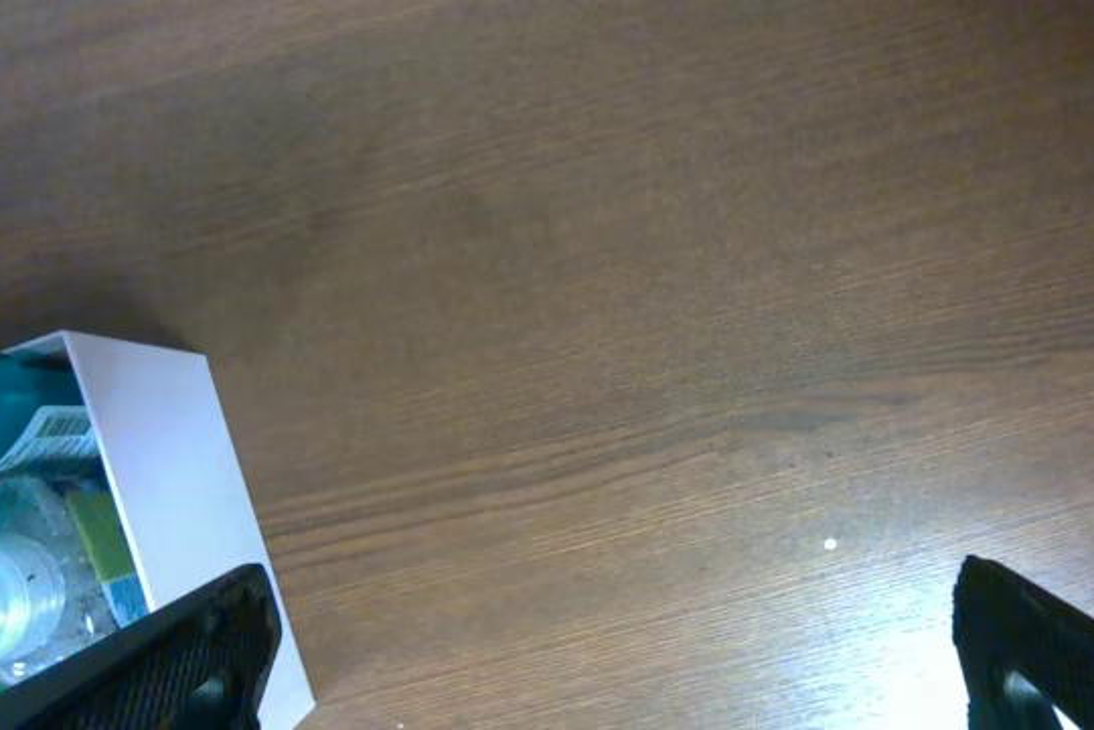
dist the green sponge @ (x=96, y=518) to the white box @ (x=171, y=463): 0.038 m.
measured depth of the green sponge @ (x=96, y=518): 0.250 m.
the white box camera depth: 0.283 m.
